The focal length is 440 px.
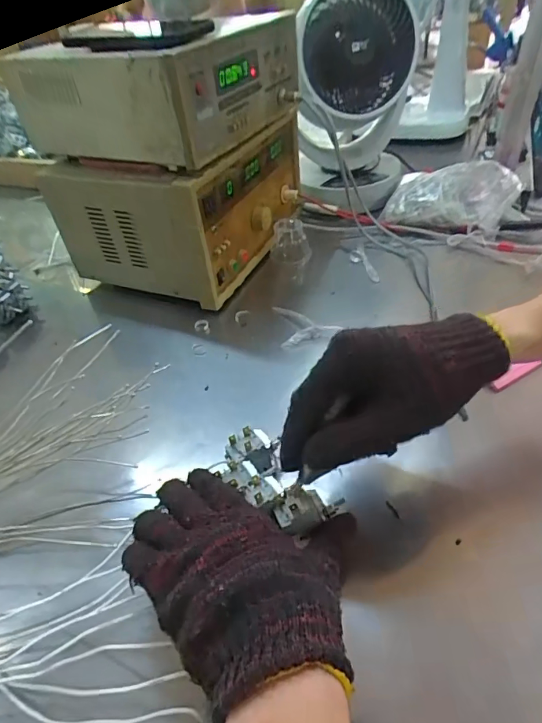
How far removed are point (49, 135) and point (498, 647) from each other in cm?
85.1

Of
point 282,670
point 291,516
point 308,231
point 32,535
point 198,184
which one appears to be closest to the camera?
point 282,670

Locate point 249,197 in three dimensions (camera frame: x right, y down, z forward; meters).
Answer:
(-0.030, -0.232, 0.629)

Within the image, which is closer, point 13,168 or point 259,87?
point 259,87

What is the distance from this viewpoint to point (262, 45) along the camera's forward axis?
19.52 inches

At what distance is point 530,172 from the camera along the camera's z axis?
2.893ft

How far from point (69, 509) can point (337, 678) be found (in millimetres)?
284

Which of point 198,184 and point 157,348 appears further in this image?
point 157,348

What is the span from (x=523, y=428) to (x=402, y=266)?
279mm

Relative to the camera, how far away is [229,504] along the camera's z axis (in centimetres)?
30.4

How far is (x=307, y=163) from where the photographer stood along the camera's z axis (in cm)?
79.8

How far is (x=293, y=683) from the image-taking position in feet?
0.688

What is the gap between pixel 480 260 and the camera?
650 millimetres

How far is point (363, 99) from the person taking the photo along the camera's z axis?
0.828 meters

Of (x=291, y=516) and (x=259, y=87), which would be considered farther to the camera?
(x=259, y=87)

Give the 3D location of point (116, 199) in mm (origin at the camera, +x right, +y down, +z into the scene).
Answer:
(-188, -196, 536)

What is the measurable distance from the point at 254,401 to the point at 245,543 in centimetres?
24.3

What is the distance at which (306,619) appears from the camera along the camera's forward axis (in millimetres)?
235

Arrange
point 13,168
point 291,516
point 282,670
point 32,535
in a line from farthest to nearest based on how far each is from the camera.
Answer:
point 13,168 > point 32,535 > point 291,516 > point 282,670

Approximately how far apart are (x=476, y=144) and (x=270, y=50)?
736mm

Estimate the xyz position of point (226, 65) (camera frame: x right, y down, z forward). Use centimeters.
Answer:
(-4.8, -31.9, 48.1)

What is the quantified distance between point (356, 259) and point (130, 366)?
362 millimetres

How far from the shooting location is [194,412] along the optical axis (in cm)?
48.3
